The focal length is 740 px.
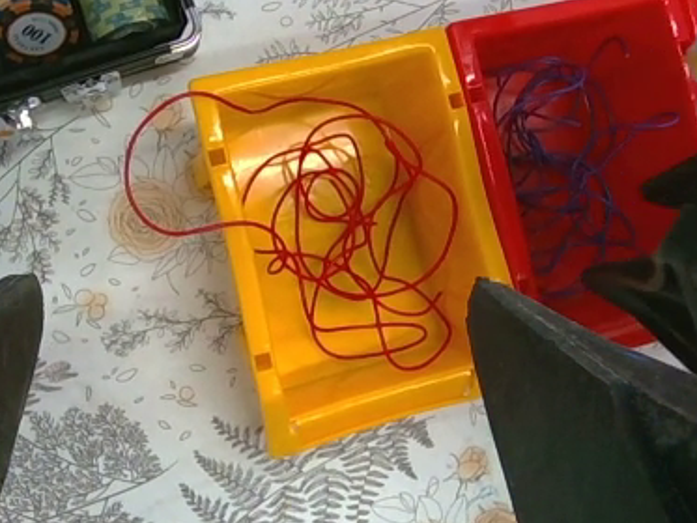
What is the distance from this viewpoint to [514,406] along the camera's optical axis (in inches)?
5.17

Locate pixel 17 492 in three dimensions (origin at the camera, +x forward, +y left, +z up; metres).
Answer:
(0.356, 0.165, -0.115)

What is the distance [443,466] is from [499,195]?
0.529 feet

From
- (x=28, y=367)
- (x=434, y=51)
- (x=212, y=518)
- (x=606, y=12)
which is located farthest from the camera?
(x=212, y=518)

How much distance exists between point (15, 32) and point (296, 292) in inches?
7.47

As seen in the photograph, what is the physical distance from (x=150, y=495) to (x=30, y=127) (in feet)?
0.649

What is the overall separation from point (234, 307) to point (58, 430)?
0.108 m

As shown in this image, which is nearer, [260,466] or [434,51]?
[434,51]

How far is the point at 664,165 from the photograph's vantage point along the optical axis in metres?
0.390

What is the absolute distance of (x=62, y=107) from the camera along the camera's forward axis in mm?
359

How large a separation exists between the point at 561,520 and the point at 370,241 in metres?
0.290

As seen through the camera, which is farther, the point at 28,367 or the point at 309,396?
the point at 309,396

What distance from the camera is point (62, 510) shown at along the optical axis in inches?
14.23

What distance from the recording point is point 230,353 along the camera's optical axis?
0.384m

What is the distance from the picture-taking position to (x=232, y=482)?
38.4 cm

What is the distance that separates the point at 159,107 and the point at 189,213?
0.189ft

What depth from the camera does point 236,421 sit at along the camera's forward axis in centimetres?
38.4

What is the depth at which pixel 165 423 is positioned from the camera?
0.375 metres

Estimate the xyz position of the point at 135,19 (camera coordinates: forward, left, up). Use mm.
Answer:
(324, 98, 112)

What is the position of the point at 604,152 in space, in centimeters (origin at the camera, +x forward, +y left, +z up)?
(42.5, -14.2, 6.2)

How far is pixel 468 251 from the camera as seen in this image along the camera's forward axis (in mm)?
347

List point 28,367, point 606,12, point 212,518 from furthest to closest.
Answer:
1. point 212,518
2. point 606,12
3. point 28,367
